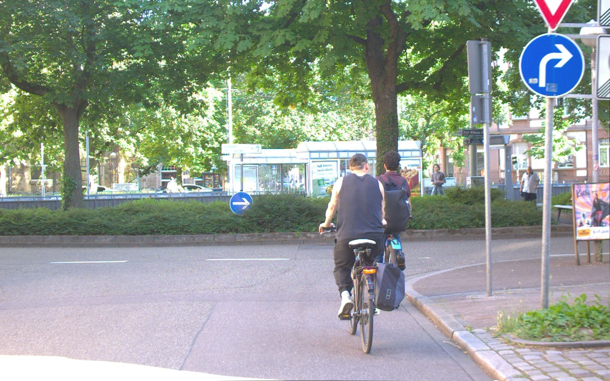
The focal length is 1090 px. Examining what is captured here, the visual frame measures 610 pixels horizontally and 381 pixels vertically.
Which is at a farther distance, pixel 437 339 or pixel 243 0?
pixel 243 0

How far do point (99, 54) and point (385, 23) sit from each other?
26.2 feet

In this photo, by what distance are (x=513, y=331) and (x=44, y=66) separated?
22.8 m

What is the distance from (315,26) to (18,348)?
1986cm

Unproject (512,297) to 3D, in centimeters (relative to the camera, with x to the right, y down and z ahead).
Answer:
(246, 129, 1278)

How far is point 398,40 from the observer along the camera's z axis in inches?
1082

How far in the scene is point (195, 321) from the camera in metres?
11.4

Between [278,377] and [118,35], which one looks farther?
[118,35]

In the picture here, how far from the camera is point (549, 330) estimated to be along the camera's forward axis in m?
9.61

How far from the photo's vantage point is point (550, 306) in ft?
39.2

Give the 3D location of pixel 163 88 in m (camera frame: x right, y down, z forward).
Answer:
(-4.21, -2.93, 32.80)

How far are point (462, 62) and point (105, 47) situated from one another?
9.94m

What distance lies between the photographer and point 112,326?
11.2 metres

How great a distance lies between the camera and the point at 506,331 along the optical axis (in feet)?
33.1

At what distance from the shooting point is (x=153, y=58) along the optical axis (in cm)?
3076

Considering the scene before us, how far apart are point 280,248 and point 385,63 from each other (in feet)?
25.8

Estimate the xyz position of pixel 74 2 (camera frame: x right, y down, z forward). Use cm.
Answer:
(-571, -456, 2718)

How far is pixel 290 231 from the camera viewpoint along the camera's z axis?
26.5 metres

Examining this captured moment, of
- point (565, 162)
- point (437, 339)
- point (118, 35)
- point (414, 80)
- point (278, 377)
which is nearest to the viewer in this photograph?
point (278, 377)

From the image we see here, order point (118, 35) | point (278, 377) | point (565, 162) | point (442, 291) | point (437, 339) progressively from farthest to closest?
point (565, 162)
point (118, 35)
point (442, 291)
point (437, 339)
point (278, 377)

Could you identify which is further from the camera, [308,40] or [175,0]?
[308,40]

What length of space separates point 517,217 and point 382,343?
18.4 meters

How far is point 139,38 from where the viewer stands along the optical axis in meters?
32.2
